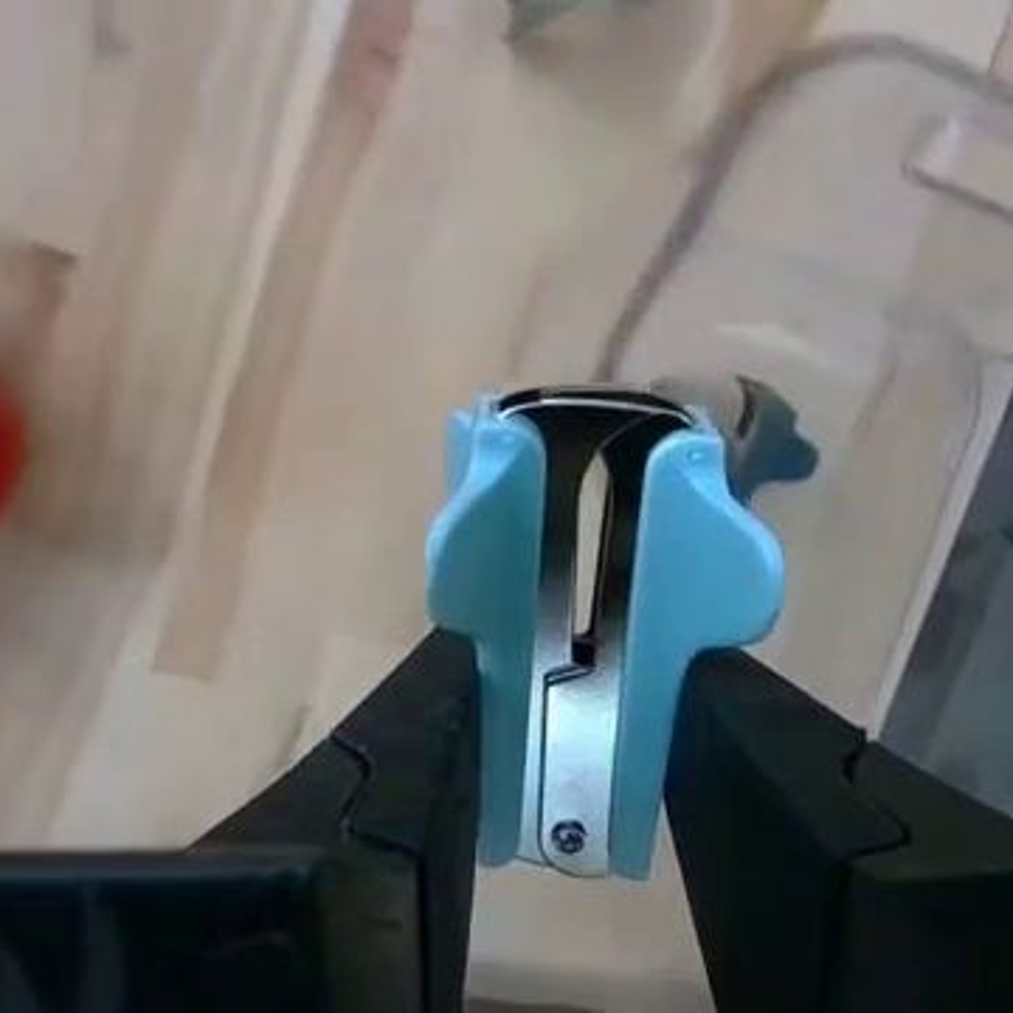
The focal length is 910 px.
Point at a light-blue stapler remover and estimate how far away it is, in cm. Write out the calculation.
Position in the image: (578, 685)
Edge pixels: (590, 876), (614, 387)
Apparent span = √((614 - 590)² + (876 - 387)²) = 490 px
Physical span ≈ 5.1 cm
Distance = focal length · physical span / apparent span = 910 · 5.1 / 490 = 9.5 cm
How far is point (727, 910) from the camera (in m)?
0.077
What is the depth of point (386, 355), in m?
0.237
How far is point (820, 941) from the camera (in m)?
0.061
